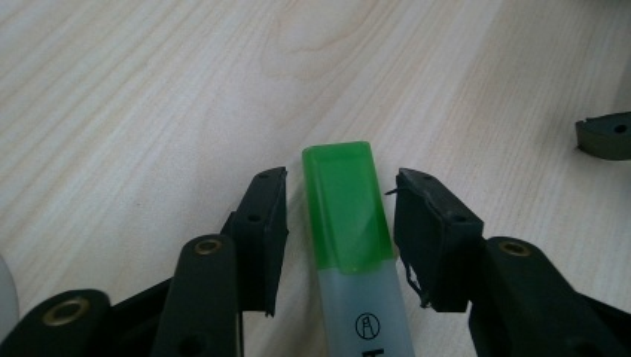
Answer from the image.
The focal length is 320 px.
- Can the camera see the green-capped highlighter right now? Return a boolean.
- true
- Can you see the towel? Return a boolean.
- false
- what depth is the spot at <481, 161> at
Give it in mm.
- 125 millimetres
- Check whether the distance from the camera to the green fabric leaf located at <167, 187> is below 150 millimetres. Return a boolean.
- not visible
